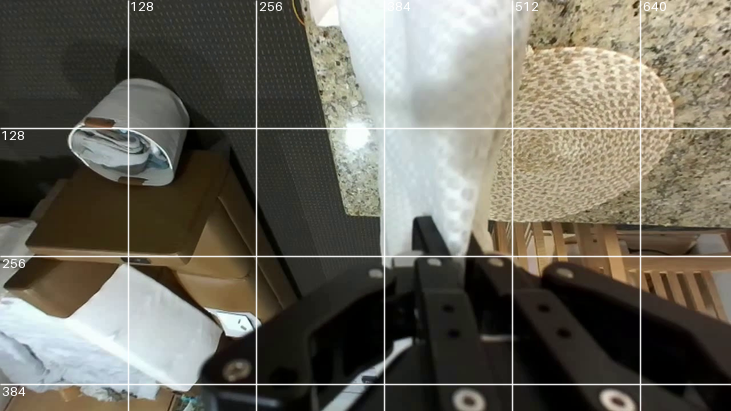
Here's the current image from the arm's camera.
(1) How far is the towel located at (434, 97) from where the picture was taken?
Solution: 5.7 inches
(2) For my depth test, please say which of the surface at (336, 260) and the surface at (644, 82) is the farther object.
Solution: the surface at (336, 260)
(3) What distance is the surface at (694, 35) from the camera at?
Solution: 19.8 inches
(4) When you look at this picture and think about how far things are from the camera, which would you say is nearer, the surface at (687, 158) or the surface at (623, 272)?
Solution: the surface at (687, 158)
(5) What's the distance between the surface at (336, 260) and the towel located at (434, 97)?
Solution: 105.2 inches
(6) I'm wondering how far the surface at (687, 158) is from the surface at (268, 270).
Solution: 90.2 inches
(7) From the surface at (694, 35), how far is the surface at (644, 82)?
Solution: 2.8 inches
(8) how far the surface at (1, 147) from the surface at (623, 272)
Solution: 115.5 inches
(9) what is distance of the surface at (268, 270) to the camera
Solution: 102.2 inches
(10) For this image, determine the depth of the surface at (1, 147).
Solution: 89.8 inches
